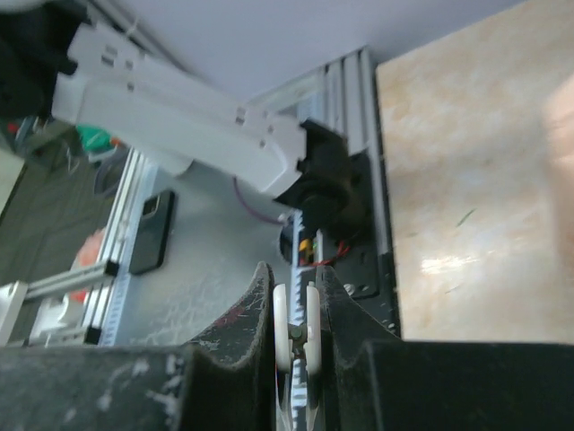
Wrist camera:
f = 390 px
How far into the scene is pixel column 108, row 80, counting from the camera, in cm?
about 28.1 cm
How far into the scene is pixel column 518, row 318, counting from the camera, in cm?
about 33.4 cm
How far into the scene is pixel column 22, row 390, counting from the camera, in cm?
about 3.3 cm
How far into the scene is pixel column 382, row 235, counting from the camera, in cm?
about 45.0 cm
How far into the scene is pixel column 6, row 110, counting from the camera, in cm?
about 28.2 cm
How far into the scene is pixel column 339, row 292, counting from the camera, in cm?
about 11.0 cm
